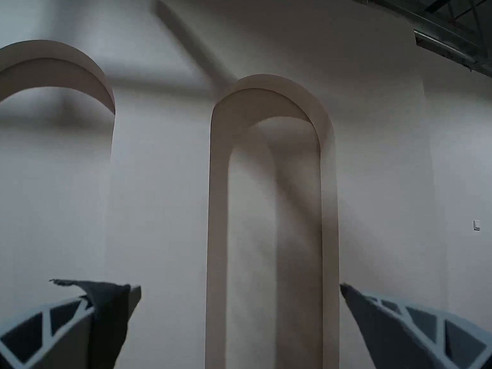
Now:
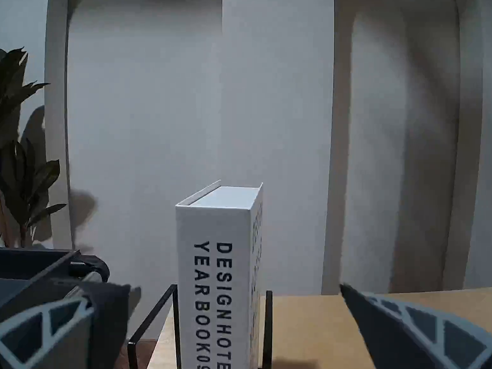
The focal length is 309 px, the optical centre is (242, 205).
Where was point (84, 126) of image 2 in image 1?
out of view
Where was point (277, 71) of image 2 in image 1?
[159, 200]
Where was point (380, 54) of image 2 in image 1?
[252, 183]
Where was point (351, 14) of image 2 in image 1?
[228, 150]
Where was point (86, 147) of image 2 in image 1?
out of view
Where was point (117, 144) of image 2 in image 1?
[2, 260]
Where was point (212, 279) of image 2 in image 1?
out of view
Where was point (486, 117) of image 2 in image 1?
[342, 233]
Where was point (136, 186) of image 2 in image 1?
[18, 303]
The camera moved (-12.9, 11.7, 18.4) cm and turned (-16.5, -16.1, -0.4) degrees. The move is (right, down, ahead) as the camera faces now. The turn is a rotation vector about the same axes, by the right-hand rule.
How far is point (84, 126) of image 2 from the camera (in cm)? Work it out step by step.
In image 1: out of view, so can't triangulate
Estimated depth: about 150.4 cm
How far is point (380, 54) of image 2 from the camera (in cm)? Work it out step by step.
In image 1: (252, 183)
Lens distortion: too large to triangulate
Estimated depth: about 149.8 cm
